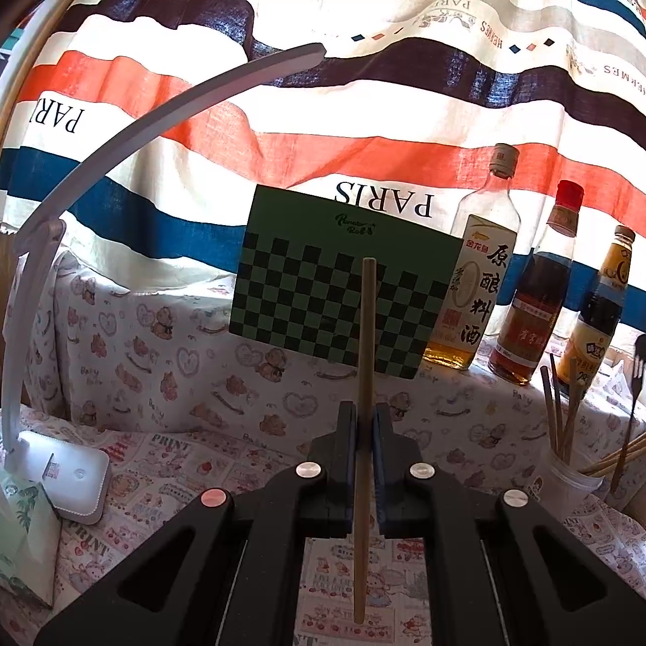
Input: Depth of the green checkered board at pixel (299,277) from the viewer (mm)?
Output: The depth is 237 millimeters.
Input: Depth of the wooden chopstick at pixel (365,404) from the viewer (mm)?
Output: The depth is 112 millimeters.
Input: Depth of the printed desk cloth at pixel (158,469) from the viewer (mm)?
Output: The depth is 245 millimeters.
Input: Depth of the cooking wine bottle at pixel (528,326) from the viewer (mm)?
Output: The depth is 311 millimeters.
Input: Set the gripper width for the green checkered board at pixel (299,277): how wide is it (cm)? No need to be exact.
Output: About 17 centimeters, judging by the image.
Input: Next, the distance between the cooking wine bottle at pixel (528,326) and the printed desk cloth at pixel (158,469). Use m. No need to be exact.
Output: Best guess: 0.44 meters.
